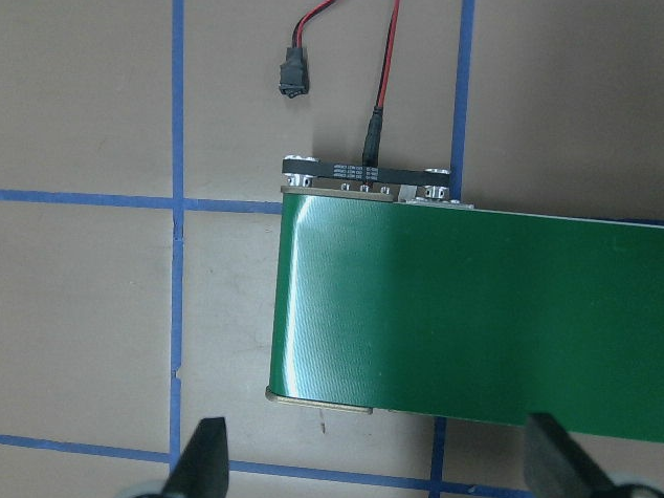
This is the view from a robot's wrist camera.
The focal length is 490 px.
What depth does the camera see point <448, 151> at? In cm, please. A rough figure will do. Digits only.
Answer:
40
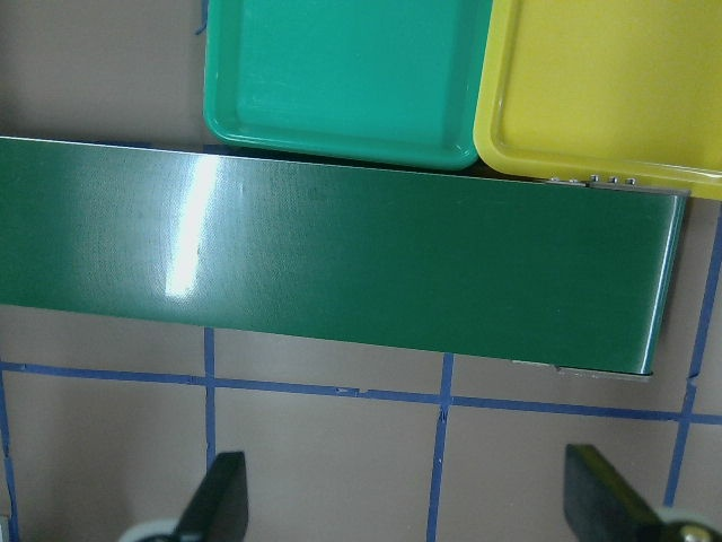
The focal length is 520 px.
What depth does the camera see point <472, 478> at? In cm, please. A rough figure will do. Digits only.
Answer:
55
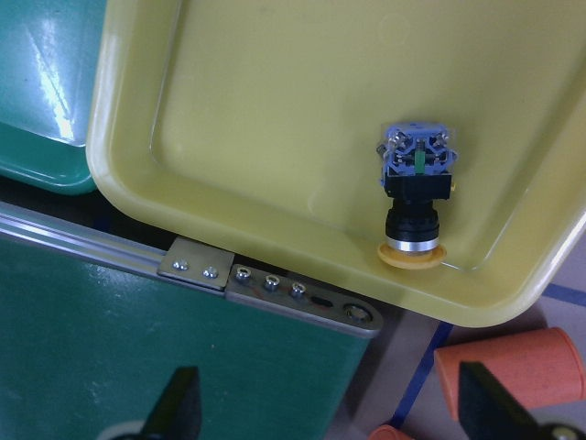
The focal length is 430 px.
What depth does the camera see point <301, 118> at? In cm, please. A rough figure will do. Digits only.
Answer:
24
